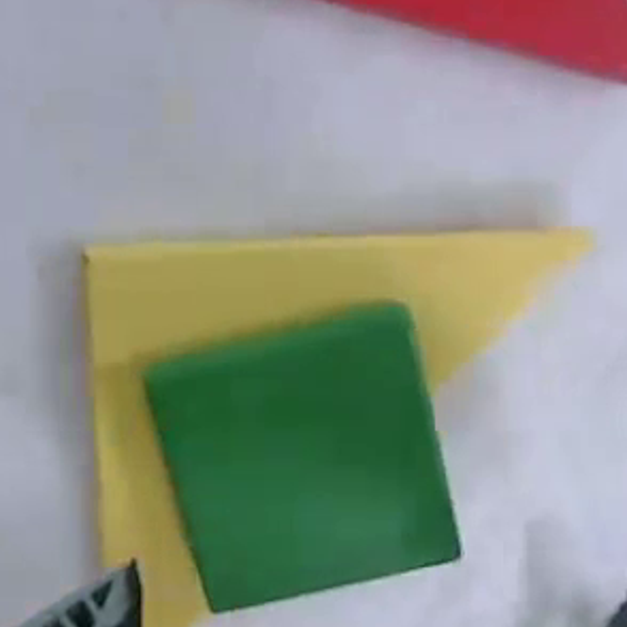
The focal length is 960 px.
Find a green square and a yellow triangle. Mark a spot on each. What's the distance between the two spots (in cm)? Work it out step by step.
Green square: at (301, 451), depth ≈ 13.8 cm
Yellow triangle: at (218, 291), depth ≈ 13.5 cm
Gap in the image plane ≈ 2.6 cm
Depth gap = 13.8 − 13.5 = 0.3 cm
Distance = √(gap in the image plane² + depth gap²) = √(2.6² + 0.3²) = 2.6 cm
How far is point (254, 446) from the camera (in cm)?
13.9
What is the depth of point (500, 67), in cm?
12.8
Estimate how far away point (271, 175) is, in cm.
13.3
